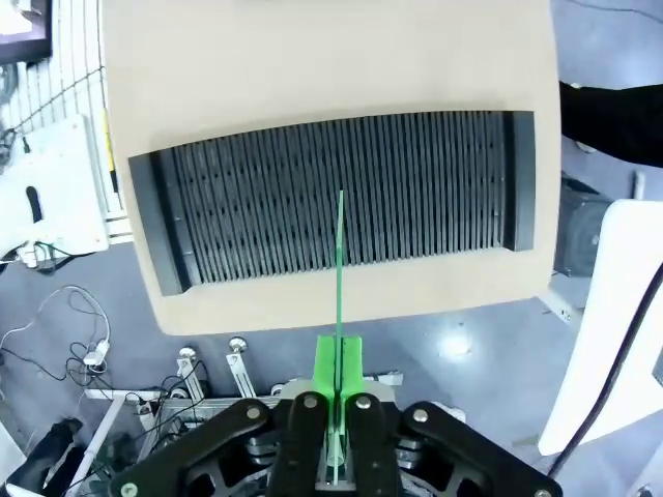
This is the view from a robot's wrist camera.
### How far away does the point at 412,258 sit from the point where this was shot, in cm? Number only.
46.2

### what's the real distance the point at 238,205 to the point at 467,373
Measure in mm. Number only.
1610

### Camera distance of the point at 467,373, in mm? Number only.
1686

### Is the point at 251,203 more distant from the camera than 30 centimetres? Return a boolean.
True

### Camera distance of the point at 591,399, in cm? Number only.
62.8

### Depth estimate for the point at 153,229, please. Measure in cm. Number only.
40.8

